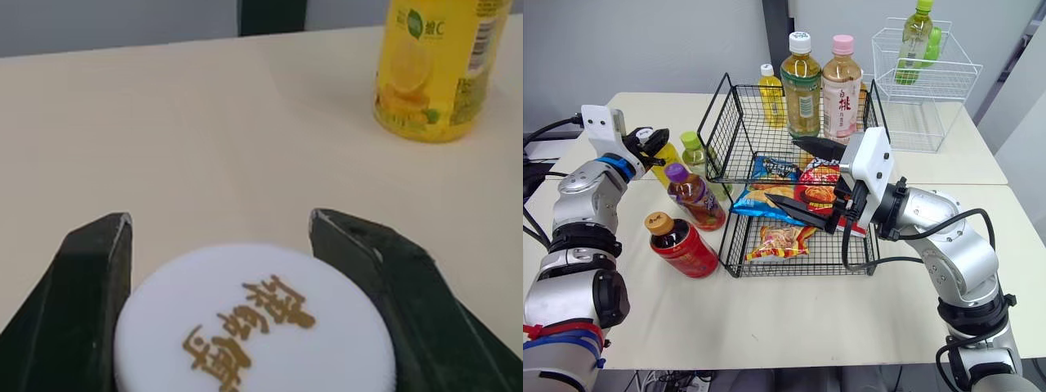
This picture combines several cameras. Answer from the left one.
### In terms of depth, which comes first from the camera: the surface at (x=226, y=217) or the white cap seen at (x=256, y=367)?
The white cap seen at (x=256, y=367).

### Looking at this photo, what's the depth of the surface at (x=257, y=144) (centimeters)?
37.9 cm.

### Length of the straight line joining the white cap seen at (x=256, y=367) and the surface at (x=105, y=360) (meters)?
0.016 m.

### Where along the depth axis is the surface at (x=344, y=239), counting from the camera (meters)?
0.088 m.

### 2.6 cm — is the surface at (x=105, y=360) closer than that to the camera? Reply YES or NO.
NO.

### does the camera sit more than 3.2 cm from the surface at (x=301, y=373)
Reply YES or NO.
YES.

